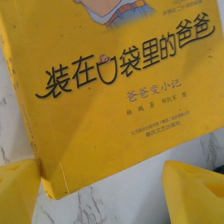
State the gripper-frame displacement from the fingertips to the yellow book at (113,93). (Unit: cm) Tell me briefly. 0.7 centimeters to the right, 3.1 centimeters up and 2.7 centimeters forward in the hand's frame.
